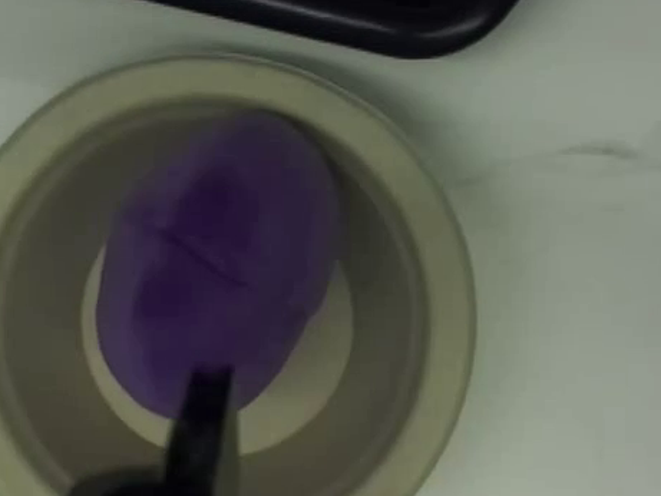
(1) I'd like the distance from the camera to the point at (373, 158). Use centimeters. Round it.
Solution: 31 cm
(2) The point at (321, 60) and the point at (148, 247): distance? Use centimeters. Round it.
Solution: 10 cm
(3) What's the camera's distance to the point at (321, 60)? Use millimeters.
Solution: 347 mm
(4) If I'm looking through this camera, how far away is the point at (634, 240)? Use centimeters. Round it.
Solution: 34 cm
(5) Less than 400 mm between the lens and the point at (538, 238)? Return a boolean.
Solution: True
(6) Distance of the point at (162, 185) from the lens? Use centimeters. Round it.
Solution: 29 cm
